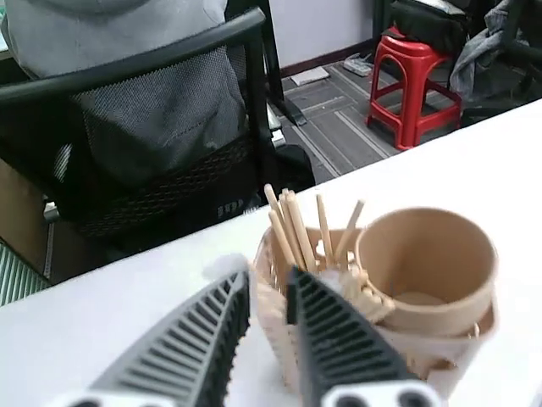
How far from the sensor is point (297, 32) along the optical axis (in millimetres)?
2246

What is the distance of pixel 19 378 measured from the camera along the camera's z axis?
1.320 feet

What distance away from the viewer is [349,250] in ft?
0.924

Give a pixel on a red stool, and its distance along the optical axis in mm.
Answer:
[415, 80], 1566 mm

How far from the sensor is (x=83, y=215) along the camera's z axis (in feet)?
2.471

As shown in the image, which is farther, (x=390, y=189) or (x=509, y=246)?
(x=390, y=189)

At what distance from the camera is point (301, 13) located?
2187 mm

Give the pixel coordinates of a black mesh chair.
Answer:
(161,127)

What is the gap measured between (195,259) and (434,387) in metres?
0.303

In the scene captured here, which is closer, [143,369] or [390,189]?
[143,369]

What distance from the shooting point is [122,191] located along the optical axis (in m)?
0.748

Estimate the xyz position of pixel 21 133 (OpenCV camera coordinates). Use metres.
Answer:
(-0.400, -0.113, 0.613)

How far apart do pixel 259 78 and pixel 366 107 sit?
1.432 m

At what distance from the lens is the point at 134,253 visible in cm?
84.6

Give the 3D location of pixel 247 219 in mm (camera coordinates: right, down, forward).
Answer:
(-32, 20, 511)

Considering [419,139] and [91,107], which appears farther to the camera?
[419,139]

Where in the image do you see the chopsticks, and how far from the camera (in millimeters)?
[291,225], 272 millimeters

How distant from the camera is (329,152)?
1.758 meters

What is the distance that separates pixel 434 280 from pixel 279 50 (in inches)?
87.92

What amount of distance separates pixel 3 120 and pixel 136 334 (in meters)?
0.406
